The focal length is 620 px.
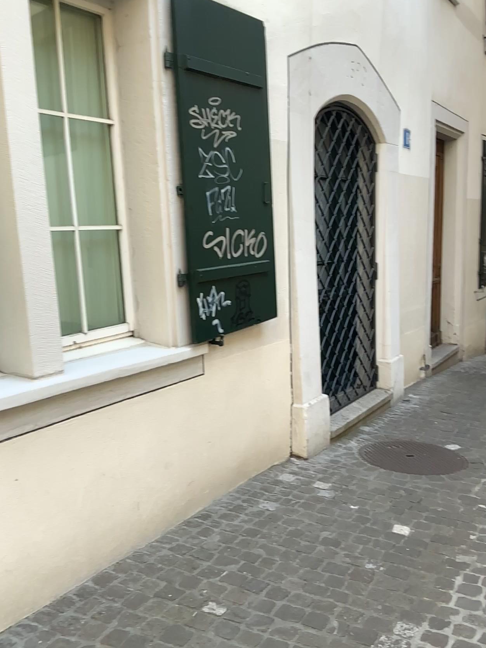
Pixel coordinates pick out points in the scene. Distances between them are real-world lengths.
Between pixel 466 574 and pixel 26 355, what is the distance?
208cm

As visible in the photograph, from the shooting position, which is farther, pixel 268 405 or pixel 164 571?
pixel 268 405

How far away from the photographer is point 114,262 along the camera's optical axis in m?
3.18

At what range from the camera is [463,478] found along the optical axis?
12.6 feet

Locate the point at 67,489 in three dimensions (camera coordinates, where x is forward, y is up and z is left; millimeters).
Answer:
(2566, -687, 727)

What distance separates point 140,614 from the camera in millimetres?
2375

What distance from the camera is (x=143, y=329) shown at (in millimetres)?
3190

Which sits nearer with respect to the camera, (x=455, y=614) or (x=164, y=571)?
(x=455, y=614)

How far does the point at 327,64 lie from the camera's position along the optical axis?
4.21m

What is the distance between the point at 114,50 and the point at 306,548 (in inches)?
99.9

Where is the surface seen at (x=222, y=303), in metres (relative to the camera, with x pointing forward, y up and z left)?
(3.30, 0.11, 0.11)

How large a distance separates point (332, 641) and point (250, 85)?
2.79 metres

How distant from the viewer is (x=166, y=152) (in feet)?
9.71

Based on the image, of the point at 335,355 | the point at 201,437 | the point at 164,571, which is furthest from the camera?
the point at 335,355

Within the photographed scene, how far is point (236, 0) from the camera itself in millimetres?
3408

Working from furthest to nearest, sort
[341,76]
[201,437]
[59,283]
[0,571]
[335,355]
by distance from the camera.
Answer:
[335,355] → [341,76] → [201,437] → [59,283] → [0,571]

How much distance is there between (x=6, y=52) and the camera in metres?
2.27

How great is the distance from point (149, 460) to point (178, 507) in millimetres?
367

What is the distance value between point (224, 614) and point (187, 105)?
7.41ft

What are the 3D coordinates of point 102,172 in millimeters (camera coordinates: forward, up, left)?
(3116, 756, 700)

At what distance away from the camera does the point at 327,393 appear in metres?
4.72

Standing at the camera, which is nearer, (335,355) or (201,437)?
(201,437)

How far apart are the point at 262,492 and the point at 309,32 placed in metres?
2.88
